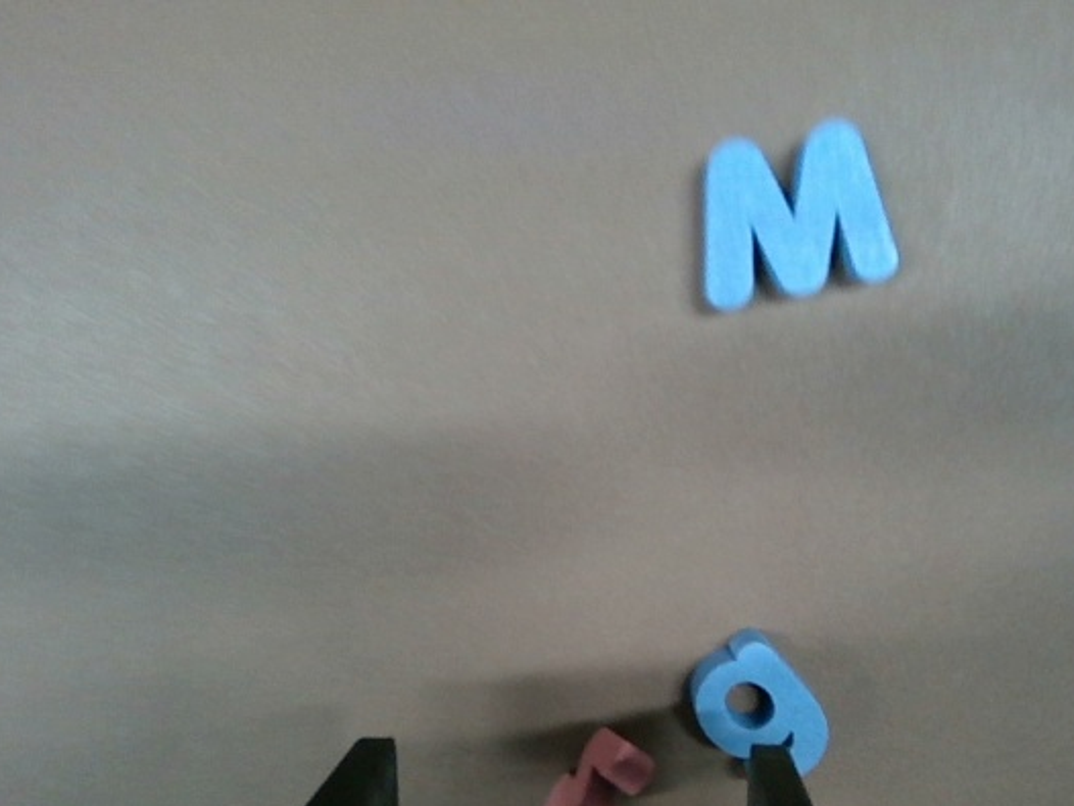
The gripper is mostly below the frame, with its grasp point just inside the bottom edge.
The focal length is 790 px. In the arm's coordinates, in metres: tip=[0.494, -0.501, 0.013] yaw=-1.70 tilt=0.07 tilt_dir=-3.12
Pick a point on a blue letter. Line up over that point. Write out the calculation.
Blue letter: at (834, 209)
Going straight down, the gripper lands at: (573, 770)
Error right in the picture ≈ 0.054 m
Error up in the picture ≈ 0.118 m
Picture right, in the arm's axes = (cos(yaw), sin(yaw)) = (cos(-1.70), sin(-1.70)) = (-0.129, -0.992)
Picture up, in the arm's axes = (-sin(yaw), cos(yaw)) = (0.992, -0.129)
Move = error right × picture right + error up × picture up = 0.054 × (-0.129, -0.992) + 0.118 × (0.992, -0.129) = (0.110, -0.069) m
New position = tip + move = (0.494, -0.501) + (0.110, -0.069) = (0.604, -0.570) m
Length of the move = √(0.110² + (-0.069)²) = 0.130 m
Lined up to begin with (within 0.02 m)? 0.130 ≥ 0.02, so no
